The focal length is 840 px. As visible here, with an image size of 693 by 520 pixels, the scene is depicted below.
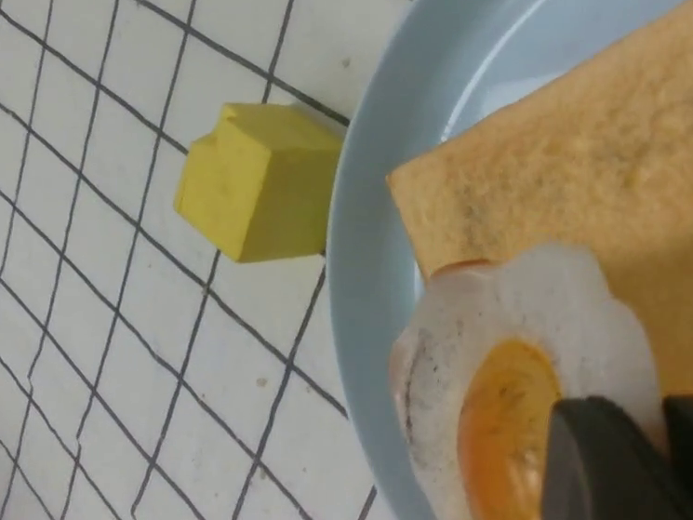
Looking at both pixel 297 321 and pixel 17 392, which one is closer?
pixel 297 321

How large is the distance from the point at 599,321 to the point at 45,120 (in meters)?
0.312

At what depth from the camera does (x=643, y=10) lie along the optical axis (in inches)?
7.48

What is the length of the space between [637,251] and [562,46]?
0.185 feet

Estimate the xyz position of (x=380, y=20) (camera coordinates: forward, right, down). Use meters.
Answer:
(0.243, 0.010, -0.069)

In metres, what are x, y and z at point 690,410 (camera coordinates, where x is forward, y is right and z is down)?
(0.104, 0.041, 0.018)

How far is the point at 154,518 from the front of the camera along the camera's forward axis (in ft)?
1.109

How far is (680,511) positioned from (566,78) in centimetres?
11.7

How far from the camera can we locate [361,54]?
24.9 centimetres

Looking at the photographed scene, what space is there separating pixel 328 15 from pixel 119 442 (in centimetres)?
20.2

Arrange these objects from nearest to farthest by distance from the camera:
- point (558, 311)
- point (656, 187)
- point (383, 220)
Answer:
1. point (558, 311)
2. point (656, 187)
3. point (383, 220)

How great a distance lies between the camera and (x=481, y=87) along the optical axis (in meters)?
0.217

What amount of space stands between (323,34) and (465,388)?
132mm

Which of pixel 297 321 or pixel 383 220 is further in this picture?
pixel 297 321

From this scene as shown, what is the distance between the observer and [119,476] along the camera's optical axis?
0.356 metres

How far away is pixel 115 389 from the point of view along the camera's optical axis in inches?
13.90

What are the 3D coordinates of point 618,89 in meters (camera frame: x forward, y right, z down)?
(0.177, 0.055, -0.035)

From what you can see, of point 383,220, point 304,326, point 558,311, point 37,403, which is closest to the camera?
point 558,311

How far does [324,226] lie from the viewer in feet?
0.841

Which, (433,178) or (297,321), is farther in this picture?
(297,321)

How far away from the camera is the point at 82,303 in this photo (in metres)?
0.369

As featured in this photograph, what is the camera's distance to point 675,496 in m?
0.090

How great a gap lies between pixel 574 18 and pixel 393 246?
74mm
